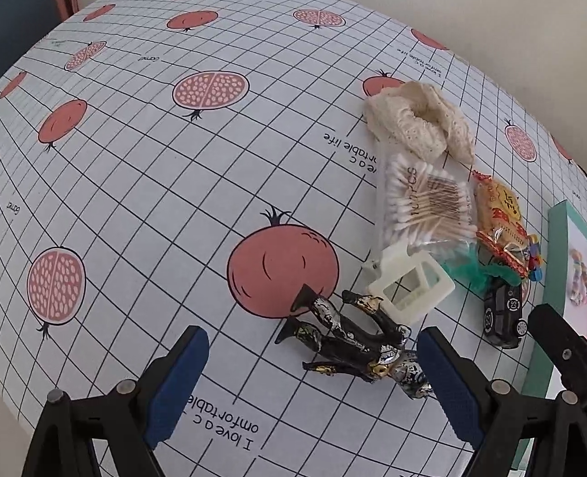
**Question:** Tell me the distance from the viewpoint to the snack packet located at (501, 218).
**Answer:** 16.2 centimeters

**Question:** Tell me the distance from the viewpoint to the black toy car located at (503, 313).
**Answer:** 15.6 centimeters

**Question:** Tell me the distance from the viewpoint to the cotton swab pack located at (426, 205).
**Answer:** 17.6 centimeters

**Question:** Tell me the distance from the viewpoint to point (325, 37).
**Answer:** 27.8 centimeters

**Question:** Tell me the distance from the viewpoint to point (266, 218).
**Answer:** 18.7 centimeters

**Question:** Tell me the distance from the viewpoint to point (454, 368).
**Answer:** 7.2 centimeters

